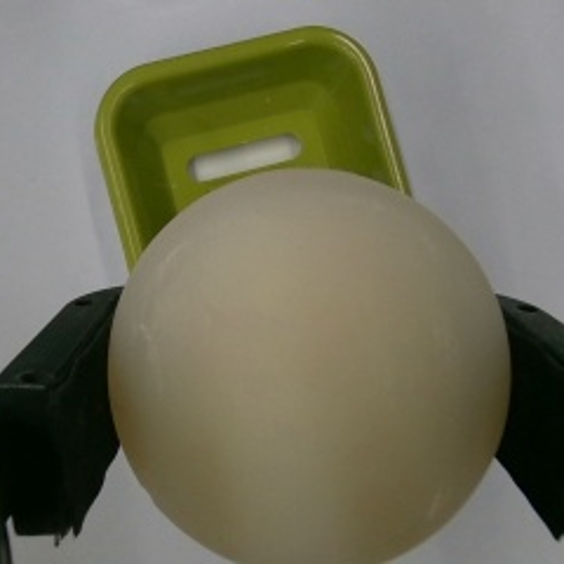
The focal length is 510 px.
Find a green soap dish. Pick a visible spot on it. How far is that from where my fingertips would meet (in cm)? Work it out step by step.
Where the fingertips would meet: pixel (286, 311), depth ≈ 11.2 cm
Green soap dish: pixel (247, 116), depth ≈ 18.6 cm
Forward = object depth − fingertip depth = 18.6 − 11.2 = 7.4 cm
Right of the fingertips ≈ -0.8 cm
Down from the fingertips ≈ -6.7 cm
Total distance = √(forward² + right² + down²) = √(7.4² + (-0.8)² + (-6.7)²) = 10.0 cm
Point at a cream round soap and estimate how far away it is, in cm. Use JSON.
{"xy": [311, 363], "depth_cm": 7.2}
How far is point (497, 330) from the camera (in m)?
0.080
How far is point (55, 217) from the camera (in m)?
0.196
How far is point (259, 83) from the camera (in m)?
0.176
